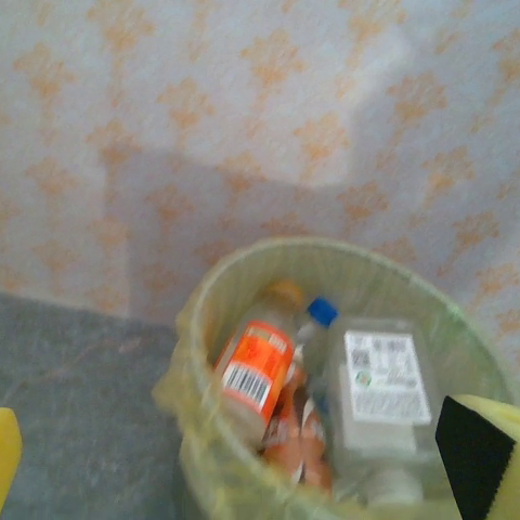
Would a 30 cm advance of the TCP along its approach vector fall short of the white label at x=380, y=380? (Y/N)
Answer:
N
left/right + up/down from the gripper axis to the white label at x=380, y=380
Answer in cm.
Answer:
right 13.1 cm, then down 17.7 cm
